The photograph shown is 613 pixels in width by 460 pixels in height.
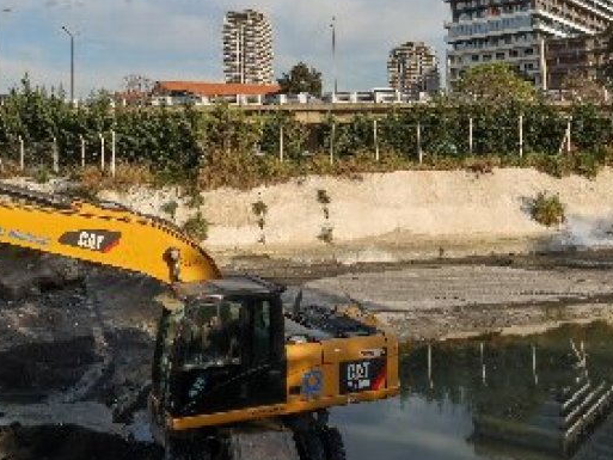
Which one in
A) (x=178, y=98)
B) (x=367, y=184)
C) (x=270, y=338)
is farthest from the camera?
(x=178, y=98)

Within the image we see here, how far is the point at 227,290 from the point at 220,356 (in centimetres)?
82

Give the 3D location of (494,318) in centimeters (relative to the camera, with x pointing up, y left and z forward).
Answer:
(-257, -544, 2234)

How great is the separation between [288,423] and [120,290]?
18.2 meters

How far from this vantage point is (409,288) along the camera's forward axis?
27238mm

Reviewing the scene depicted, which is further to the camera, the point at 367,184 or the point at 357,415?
the point at 367,184

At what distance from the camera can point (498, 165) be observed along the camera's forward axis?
4274 cm

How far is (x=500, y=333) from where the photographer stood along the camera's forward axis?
2058 centimetres

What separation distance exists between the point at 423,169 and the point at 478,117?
7.64 meters

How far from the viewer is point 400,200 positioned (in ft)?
133

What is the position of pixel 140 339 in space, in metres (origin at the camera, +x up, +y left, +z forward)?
(-2.88, 4.35, 20.09)

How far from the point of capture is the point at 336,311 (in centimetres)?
1237

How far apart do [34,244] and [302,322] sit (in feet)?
13.5

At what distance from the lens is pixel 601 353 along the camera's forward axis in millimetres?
18472

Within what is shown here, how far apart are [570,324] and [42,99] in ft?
112

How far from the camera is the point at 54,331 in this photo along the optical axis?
21.2m

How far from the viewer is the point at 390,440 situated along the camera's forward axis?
12844 mm

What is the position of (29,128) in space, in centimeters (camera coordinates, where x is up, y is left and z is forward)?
(592, 1619, 4493)

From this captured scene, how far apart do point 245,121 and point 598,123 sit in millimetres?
22466

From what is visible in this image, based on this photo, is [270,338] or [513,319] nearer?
[270,338]

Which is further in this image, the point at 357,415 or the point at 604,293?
the point at 604,293

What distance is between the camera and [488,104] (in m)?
49.7

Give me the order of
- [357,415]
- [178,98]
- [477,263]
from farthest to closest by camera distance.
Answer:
[178,98], [477,263], [357,415]
